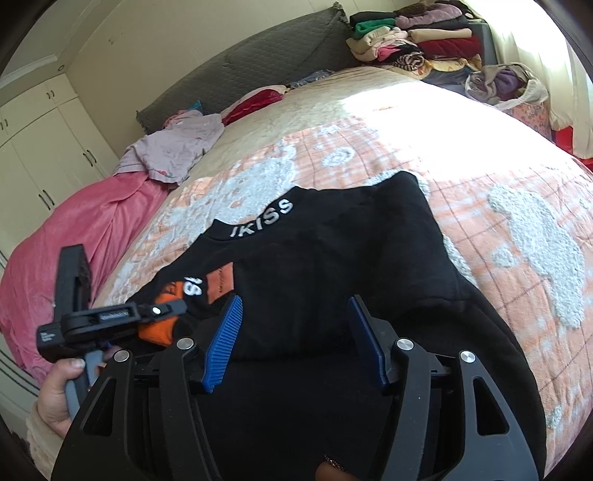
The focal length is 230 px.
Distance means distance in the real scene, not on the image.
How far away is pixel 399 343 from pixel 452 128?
1.317 ft

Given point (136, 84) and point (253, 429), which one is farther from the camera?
point (136, 84)

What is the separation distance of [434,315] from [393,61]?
1.533m

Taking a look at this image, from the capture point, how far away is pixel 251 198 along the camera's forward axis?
39.1 centimetres

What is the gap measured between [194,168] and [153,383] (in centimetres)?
93.5

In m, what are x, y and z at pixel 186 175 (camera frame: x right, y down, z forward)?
(-0.417, -0.261, 0.781)

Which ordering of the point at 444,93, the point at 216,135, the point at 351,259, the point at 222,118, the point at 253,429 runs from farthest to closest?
the point at 222,118 → the point at 216,135 → the point at 444,93 → the point at 351,259 → the point at 253,429

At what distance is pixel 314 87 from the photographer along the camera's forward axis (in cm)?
108.8

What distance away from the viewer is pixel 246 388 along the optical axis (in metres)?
0.150

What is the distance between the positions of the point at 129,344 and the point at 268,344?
19.9 cm

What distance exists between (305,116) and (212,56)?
1.696 metres

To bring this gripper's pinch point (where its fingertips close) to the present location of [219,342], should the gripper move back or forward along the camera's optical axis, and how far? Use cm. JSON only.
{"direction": "back", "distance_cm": 4.5}

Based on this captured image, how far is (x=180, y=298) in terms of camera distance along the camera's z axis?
244 millimetres

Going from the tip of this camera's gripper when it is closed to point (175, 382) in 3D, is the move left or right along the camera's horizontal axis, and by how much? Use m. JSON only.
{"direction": "left", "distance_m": 0.038}

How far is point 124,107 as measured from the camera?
163.5cm

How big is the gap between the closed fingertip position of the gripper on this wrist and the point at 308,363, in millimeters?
57

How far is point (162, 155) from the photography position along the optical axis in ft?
2.583

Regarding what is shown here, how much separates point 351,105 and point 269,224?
0.526m

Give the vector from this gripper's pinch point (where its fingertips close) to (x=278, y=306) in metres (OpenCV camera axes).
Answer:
(-0.016, 0.020, 0.067)

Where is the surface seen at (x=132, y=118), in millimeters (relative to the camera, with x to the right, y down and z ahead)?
(-1782, -1367, 1742)

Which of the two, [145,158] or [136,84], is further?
[136,84]

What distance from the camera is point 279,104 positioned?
42.22 inches

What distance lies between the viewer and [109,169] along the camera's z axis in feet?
6.474

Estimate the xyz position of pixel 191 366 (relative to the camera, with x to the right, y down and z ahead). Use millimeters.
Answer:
(-37, 45, 67)

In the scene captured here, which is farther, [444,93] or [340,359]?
[444,93]

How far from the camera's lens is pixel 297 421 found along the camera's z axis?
0.388 feet

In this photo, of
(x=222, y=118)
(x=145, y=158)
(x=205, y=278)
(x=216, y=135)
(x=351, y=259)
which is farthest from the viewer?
(x=222, y=118)
